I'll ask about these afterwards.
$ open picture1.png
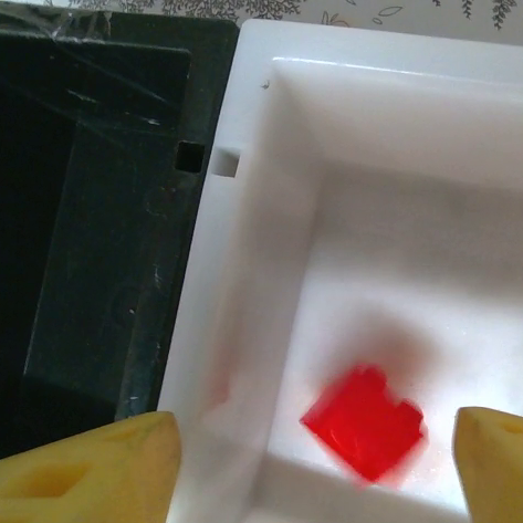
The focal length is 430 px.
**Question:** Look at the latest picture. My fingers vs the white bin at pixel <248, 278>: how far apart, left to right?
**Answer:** 0.018m left.

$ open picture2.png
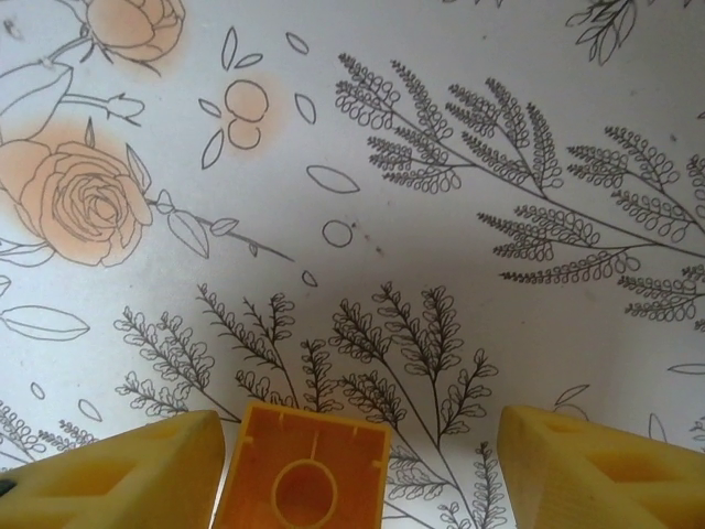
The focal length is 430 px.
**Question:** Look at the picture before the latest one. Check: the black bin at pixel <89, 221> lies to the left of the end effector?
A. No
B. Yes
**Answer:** B

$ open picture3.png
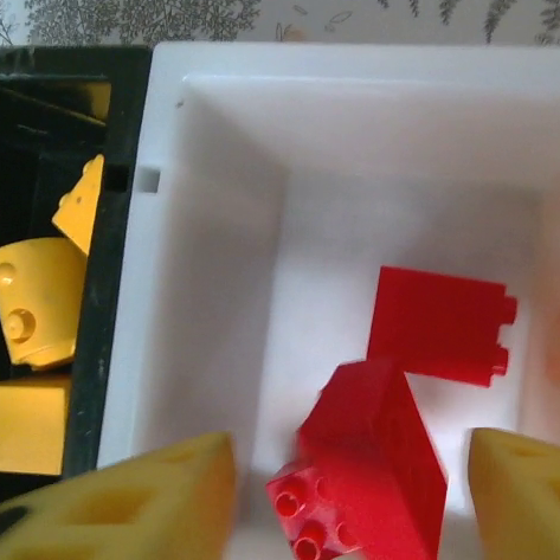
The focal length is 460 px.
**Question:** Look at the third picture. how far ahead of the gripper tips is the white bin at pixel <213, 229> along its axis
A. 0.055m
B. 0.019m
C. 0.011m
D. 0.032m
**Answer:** A

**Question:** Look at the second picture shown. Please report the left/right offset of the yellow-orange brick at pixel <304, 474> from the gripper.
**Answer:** 0.012m left.

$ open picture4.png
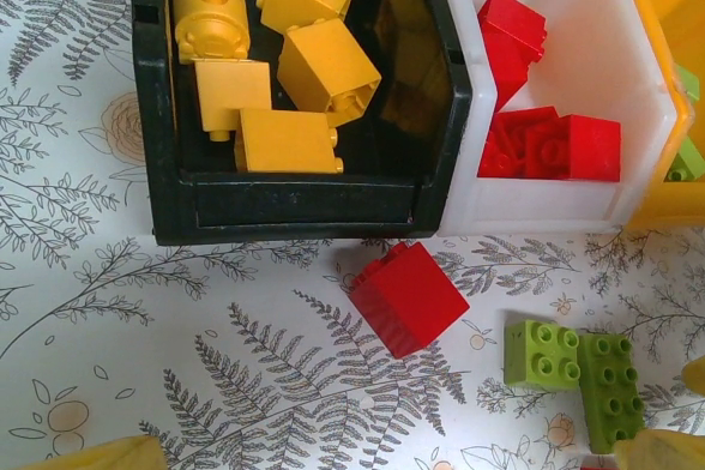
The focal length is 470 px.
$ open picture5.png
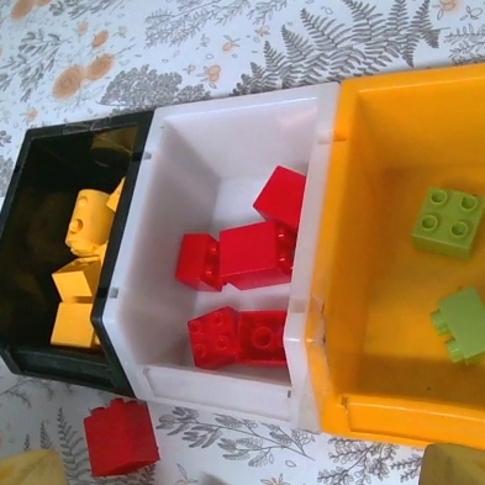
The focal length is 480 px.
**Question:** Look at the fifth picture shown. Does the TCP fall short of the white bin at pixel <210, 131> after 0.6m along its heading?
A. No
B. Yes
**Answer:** A

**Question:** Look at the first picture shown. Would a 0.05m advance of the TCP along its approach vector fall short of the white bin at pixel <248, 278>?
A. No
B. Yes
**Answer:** A

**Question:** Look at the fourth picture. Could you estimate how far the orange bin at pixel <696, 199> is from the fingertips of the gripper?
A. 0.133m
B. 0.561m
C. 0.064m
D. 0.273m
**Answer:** D

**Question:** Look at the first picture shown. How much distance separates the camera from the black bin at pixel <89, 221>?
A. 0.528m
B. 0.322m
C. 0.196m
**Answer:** C

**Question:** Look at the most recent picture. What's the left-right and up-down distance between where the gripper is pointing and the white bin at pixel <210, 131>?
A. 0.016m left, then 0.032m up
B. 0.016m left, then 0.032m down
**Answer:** A

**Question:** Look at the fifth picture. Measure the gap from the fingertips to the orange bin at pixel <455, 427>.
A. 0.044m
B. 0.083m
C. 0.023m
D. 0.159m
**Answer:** D

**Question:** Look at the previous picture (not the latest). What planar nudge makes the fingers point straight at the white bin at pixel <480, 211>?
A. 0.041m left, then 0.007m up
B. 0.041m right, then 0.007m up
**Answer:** B

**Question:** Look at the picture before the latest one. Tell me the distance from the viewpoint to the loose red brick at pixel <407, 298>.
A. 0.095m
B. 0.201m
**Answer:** B

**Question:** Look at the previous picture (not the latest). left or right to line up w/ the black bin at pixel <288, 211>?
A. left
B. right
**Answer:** A

